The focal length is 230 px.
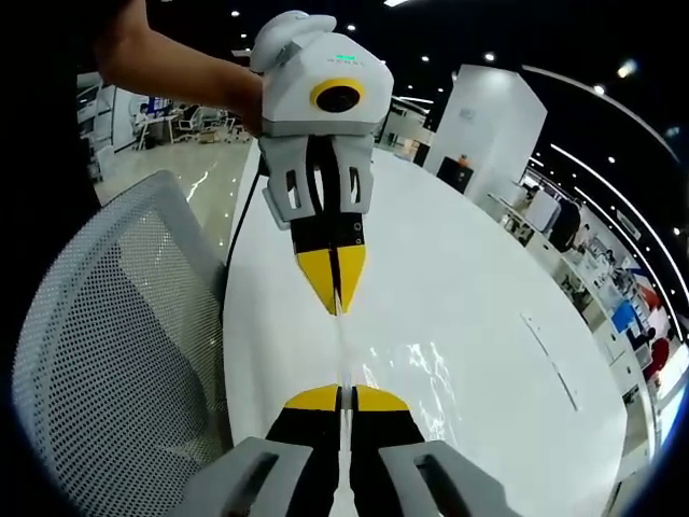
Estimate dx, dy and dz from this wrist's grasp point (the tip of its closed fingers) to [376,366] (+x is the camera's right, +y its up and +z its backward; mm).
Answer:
(25, -47, -122)

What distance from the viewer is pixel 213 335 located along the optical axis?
23.8 cm

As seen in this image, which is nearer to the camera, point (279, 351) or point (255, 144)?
point (279, 351)

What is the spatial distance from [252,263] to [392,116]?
248.14 inches

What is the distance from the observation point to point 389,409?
3.18 inches

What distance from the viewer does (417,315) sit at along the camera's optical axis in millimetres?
333

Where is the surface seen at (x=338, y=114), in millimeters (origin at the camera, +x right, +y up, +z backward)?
(-4, 99, -111)

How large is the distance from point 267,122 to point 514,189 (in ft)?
8.92

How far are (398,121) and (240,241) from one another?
20.246ft

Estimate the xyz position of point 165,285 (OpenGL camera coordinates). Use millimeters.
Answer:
(-201, -8, -196)

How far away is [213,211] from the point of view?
5.830ft

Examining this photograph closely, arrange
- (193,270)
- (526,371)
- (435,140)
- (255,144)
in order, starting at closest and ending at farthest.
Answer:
(193,270), (526,371), (255,144), (435,140)

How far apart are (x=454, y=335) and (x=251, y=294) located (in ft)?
1.00

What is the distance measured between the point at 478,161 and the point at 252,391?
2.84 meters

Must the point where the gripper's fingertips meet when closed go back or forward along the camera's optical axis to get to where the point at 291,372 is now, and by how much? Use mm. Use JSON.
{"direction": "forward", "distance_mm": 92}

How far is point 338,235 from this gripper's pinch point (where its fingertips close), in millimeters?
90

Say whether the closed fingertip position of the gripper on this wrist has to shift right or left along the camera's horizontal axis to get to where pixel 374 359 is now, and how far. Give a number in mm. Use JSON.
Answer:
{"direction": "right", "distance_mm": 23}

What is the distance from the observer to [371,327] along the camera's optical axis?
0.29m

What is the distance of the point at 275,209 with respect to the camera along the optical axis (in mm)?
139

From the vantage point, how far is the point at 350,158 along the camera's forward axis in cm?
14.7

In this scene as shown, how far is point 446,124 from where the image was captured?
227.9 cm

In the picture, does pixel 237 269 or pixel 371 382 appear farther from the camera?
pixel 237 269

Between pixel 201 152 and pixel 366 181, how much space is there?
4.53 m

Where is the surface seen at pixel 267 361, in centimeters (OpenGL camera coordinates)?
(-8.2, -8.7, -22.0)

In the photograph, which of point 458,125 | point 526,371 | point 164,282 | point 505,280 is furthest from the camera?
point 458,125

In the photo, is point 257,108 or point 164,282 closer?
point 257,108

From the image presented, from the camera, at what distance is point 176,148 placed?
10.436 ft
